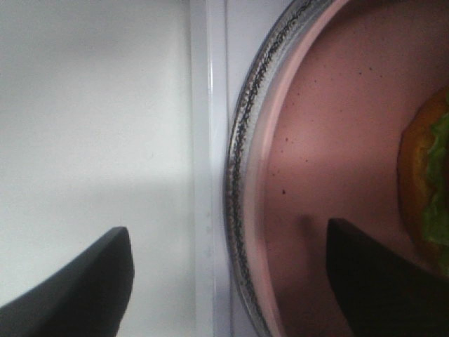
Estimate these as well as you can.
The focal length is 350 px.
wrist image vertical delta from the gripper axis to the pink plate near (330, 140)	2 centimeters up
the pink plate near (330, 140) left/right of gripper	right
fingers to the pink plate near (330, 140) forward along the gripper's pointing direction	5 centimeters
